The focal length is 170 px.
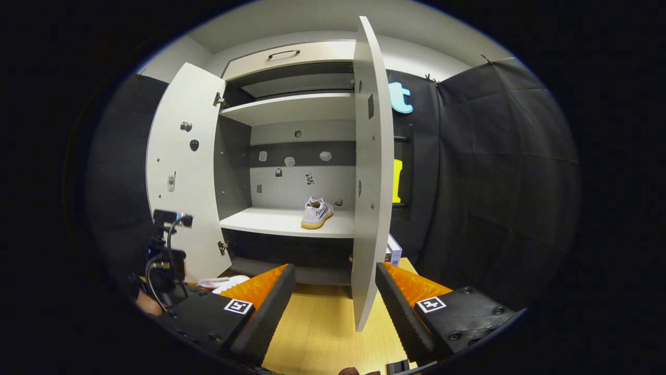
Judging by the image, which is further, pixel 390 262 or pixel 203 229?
pixel 390 262

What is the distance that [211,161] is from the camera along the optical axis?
0.42m

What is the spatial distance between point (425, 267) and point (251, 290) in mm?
1416

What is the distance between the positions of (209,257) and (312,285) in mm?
422

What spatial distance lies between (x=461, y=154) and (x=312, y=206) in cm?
95.9

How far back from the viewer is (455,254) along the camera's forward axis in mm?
825

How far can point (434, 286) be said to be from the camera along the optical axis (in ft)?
0.27

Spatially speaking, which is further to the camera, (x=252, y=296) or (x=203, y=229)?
(x=203, y=229)

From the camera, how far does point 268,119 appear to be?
1.980 feet

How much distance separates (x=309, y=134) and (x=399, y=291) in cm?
73.3

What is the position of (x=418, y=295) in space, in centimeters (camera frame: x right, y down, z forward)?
(5.4, 7.5, 7.7)

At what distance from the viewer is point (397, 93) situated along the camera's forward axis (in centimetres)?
89.7

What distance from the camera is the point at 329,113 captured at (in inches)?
22.62

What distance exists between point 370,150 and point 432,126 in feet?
3.51

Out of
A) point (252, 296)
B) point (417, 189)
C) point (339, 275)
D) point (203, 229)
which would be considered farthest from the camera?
point (417, 189)

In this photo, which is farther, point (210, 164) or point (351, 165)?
point (351, 165)

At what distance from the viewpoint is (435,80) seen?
88.0 centimetres

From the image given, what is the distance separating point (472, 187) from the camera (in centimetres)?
73.4

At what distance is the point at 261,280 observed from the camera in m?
0.11

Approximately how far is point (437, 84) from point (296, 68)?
1.18 meters

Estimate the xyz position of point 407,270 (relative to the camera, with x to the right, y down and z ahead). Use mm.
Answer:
(386, 466, 726)

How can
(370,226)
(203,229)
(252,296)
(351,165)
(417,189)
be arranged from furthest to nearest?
(417,189) > (351,165) > (203,229) > (370,226) > (252,296)

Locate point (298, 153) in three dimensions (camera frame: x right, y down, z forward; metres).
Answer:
(-0.157, -0.195, 0.716)
